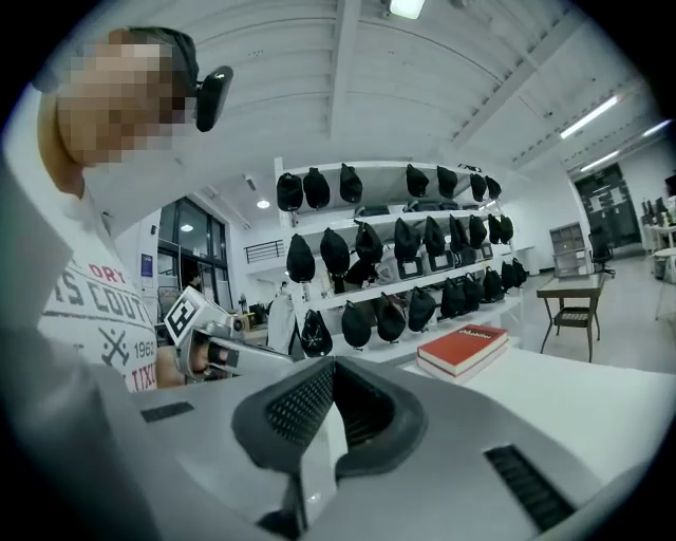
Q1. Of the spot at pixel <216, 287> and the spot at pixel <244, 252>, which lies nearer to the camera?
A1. the spot at pixel <216, 287>

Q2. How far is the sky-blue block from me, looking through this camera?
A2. not in view

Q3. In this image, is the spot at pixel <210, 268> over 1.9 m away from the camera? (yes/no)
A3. yes

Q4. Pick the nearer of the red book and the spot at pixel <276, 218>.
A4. the red book

